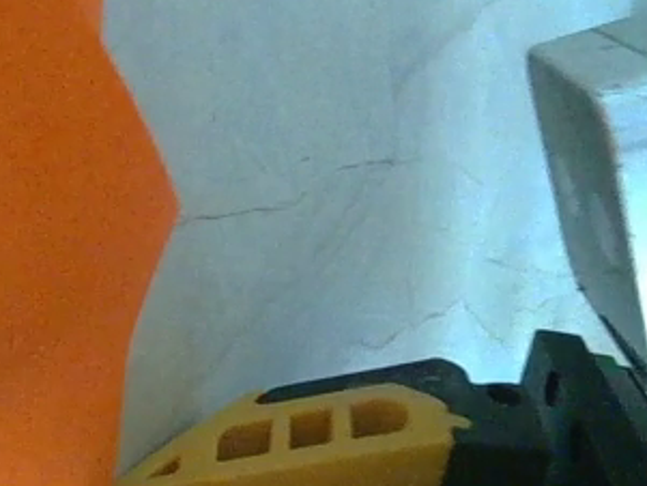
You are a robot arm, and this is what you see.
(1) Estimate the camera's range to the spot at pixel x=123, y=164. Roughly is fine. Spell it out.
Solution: twelve centimetres
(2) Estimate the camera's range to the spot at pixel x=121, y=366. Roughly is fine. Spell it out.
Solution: thirteen centimetres
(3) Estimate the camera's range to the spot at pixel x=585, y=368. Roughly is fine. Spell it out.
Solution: fifteen centimetres
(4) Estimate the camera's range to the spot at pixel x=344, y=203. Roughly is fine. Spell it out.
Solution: eighteen centimetres
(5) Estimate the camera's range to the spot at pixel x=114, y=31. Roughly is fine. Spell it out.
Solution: eleven centimetres
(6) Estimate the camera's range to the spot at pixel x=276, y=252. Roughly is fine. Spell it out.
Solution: sixteen centimetres
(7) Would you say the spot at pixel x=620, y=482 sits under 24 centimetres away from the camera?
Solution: yes
